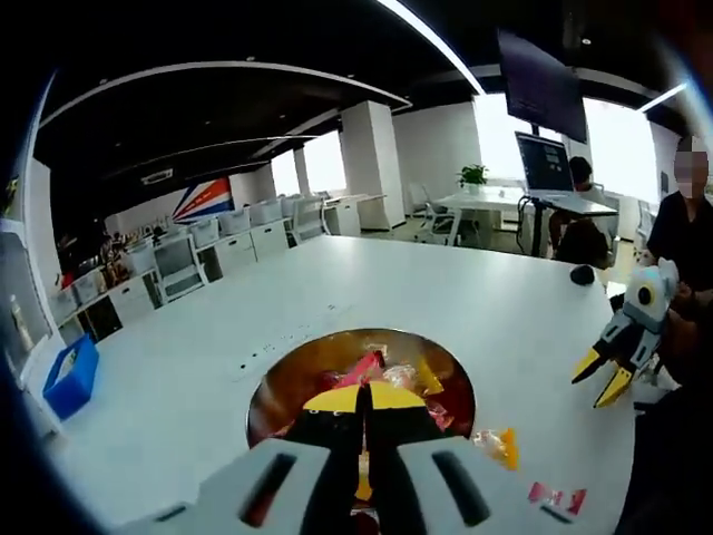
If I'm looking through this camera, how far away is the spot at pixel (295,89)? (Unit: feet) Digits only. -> 9
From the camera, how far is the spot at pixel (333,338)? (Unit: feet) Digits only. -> 1
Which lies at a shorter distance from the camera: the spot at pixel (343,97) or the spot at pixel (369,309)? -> spot at pixel (369,309)
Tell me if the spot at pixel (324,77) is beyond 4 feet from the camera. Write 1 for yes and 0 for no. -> 1
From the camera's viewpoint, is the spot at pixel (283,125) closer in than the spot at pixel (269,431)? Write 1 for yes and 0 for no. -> 0
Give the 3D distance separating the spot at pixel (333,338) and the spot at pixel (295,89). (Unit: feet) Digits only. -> 13
